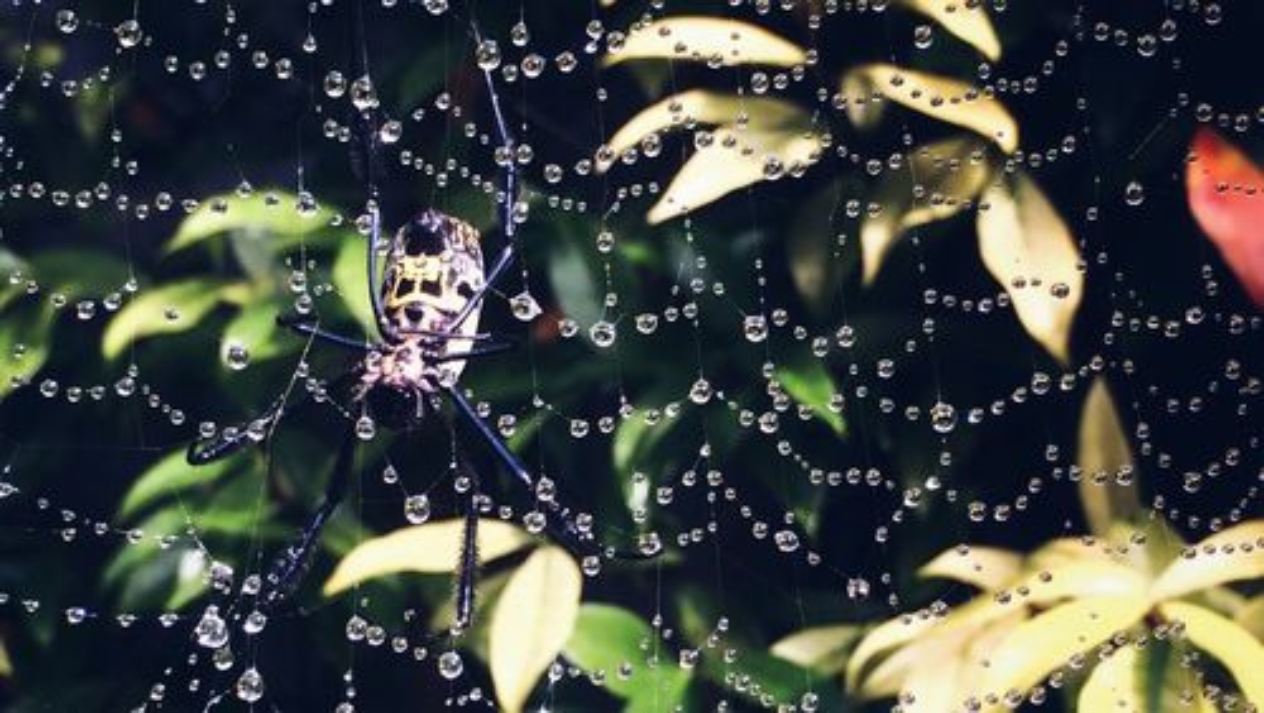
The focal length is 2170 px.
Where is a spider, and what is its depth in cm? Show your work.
Pixel: (415, 367)
Edge pixels: (284, 600), (476, 29)
Size in the image = √((476 - 284)² + (600 - 29)²) = 602 px
True size ≈ 9.7 cm
Depth = focal length · true size / size in the image = 2170 · 9.7 / 602 = 35.0 cm
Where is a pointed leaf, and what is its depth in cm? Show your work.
Pixel: (423, 552)
Edge pixels: (324, 585), (529, 534)
Size in the image = √((529 - 324)² + (585 - 534)²) = 211 px
True size ≈ 3.4 cm
Depth = focal length · true size / size in the image = 2170 · 3.4 / 211 = 35.0 cm
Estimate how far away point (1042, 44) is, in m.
0.364
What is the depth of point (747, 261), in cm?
36.1
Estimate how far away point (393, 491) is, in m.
0.370
